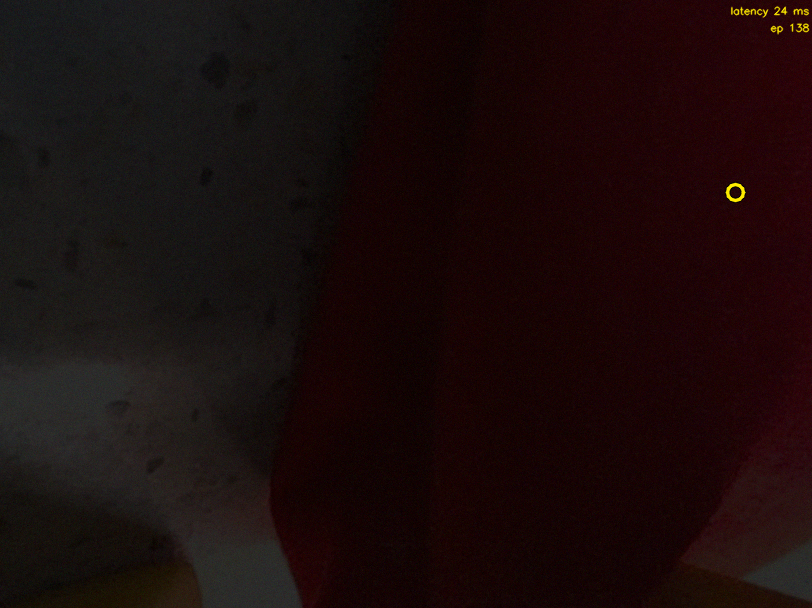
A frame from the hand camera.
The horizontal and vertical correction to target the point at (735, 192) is 3.2 centimetres to the right and 4.1 centimetres up.
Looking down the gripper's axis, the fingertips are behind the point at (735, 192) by 1.3 centimetres.
